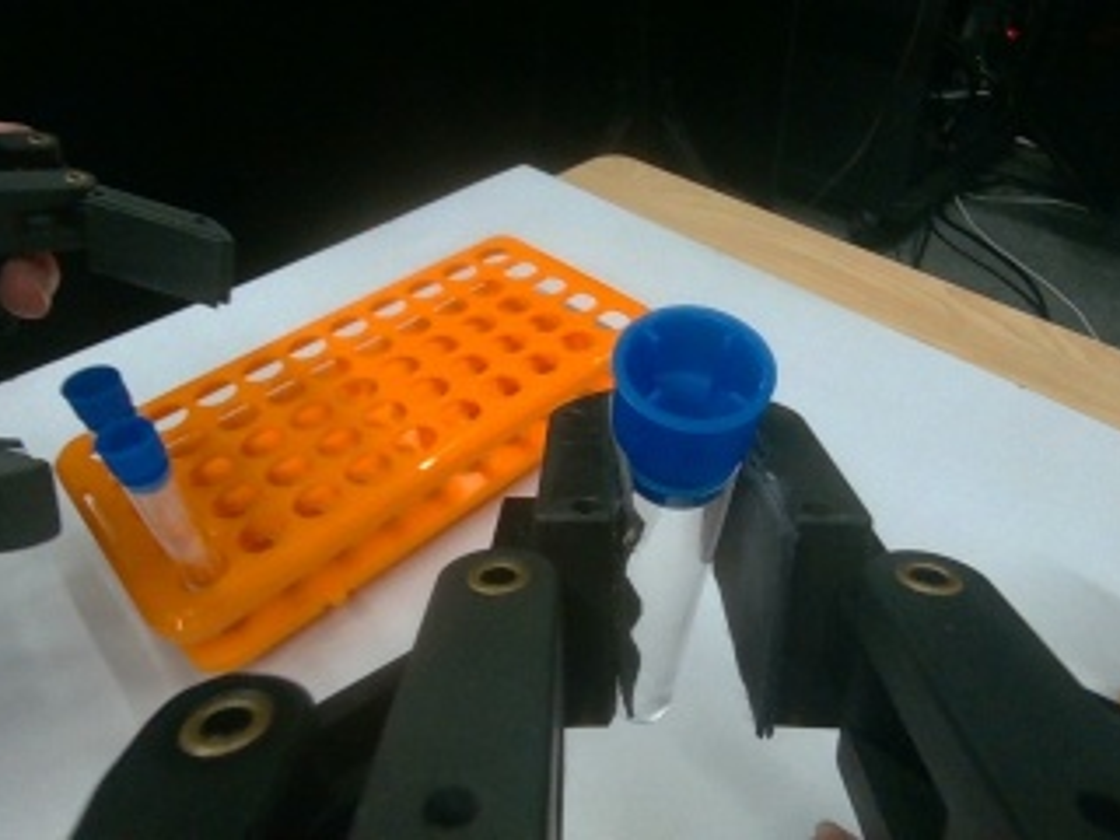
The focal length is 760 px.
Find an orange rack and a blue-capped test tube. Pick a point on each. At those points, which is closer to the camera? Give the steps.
Orange rack: pixel (362, 428), depth ≈ 31.2 cm
Blue-capped test tube: pixel (694, 362), depth ≈ 8.1 cm
Depths: 8.1 < 31.2
Closer to the camera: blue-capped test tube
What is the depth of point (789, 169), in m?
1.56
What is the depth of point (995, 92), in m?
1.71
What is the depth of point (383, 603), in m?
0.31
